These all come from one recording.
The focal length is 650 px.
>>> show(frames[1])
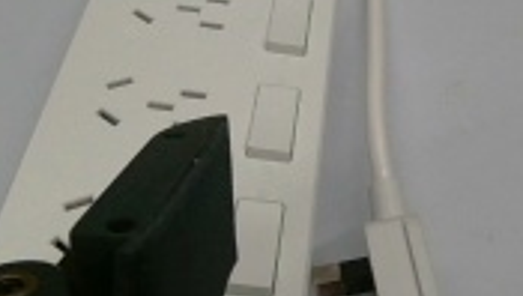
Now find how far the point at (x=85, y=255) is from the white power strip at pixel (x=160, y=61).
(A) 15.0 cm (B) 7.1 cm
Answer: A
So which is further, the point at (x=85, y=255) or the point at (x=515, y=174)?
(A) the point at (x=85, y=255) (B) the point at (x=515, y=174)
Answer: B
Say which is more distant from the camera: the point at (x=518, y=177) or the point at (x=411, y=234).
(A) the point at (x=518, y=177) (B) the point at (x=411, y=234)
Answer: A
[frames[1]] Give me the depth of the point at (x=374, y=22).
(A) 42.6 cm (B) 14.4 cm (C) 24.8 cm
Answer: C
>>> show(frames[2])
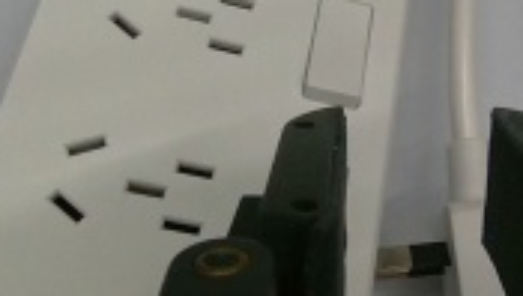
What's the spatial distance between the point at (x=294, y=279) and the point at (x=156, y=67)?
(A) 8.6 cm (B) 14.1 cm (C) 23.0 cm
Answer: A
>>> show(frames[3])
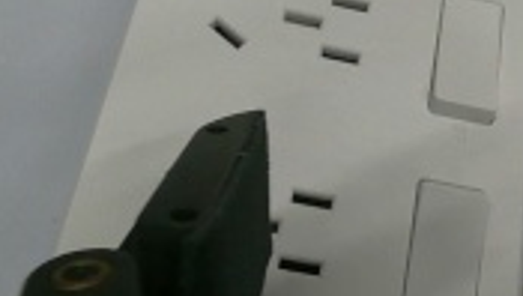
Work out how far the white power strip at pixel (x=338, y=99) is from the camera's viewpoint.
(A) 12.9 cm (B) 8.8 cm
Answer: A
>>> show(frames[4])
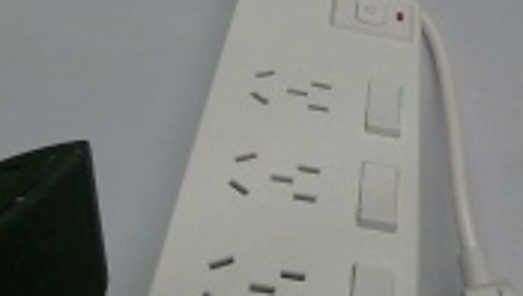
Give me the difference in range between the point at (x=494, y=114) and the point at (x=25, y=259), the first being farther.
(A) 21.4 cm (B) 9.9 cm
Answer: A
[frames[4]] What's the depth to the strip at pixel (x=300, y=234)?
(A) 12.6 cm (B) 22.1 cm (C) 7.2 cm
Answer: B
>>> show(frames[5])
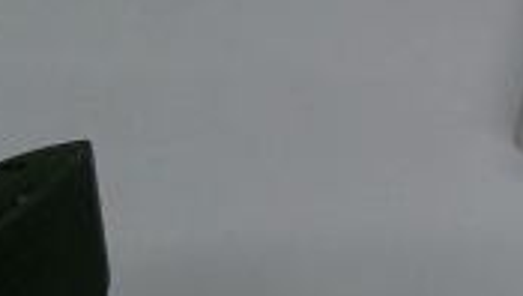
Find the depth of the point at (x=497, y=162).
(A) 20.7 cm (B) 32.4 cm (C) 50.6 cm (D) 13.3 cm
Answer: A
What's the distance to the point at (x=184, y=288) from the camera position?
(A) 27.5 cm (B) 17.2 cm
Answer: B
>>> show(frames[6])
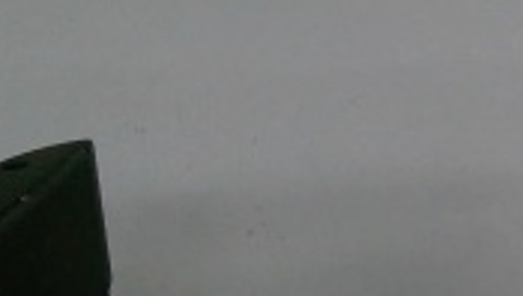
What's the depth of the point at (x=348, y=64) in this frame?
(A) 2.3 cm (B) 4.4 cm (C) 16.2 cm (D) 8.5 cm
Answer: C
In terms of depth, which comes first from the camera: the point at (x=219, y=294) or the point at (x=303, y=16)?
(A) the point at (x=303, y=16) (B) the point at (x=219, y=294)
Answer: B
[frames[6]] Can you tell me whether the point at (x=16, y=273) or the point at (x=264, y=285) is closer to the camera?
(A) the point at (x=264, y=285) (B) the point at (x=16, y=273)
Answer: B
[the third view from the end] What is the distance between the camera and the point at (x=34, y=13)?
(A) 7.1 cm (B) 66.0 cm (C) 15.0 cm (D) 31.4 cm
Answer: D
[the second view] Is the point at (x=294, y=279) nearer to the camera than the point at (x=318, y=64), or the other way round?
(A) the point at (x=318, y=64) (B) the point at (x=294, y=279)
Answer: B
